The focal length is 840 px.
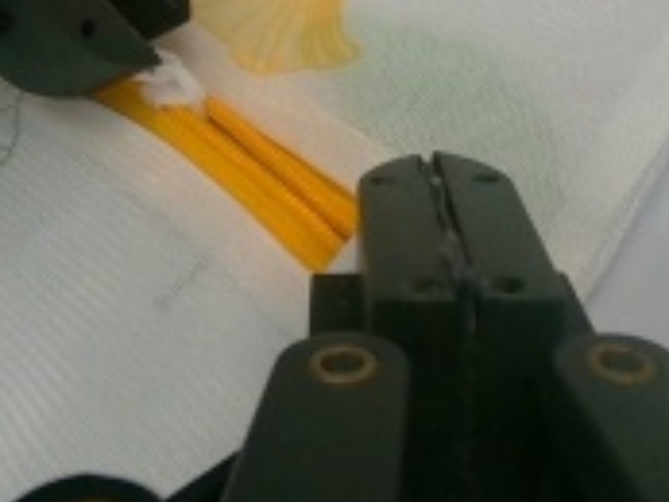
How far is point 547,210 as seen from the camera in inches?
4.49

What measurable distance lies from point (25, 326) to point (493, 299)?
76mm

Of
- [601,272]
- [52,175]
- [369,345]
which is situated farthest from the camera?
[52,175]

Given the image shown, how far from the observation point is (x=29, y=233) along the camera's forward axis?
12.7 cm

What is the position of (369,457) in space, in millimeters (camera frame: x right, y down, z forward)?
(2, 14, 59)

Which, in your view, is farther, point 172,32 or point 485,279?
point 172,32

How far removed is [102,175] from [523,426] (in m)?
0.079

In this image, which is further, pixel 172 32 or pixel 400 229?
pixel 172 32

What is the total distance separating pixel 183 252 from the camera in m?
0.122

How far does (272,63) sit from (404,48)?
0.021 m

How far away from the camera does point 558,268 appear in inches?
4.37

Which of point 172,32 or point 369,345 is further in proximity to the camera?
point 172,32

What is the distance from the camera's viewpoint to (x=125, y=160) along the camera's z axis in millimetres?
129

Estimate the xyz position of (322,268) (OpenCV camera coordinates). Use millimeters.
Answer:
(-1, 2, 116)

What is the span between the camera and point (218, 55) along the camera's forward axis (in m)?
0.133

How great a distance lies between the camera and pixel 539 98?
120mm

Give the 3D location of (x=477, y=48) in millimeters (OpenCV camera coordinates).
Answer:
(22, -31, 125)

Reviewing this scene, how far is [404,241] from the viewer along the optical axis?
83 millimetres

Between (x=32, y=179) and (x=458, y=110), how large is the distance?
6.6cm

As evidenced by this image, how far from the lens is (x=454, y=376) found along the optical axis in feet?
0.249

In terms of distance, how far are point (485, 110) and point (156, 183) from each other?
50 mm

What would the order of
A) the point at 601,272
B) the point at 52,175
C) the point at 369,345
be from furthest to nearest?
the point at 52,175 > the point at 601,272 > the point at 369,345

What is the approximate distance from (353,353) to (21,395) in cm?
6.6
